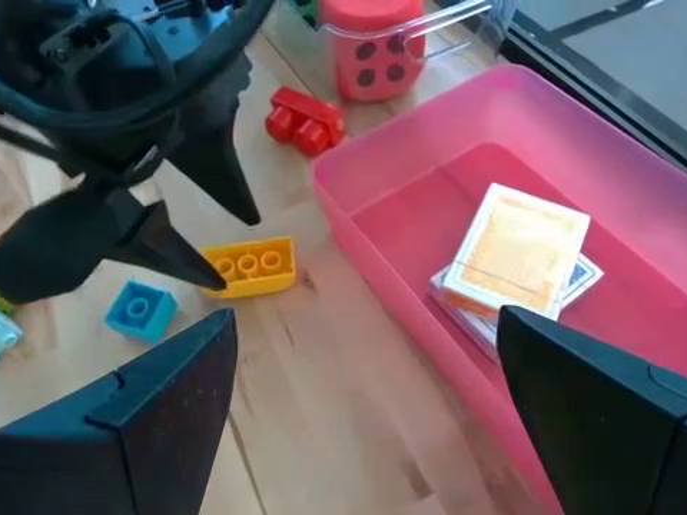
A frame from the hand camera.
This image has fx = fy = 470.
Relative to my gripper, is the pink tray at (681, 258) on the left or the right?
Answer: right
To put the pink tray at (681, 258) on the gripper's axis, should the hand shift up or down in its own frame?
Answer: down
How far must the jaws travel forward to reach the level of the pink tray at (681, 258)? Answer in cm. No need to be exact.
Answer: 19
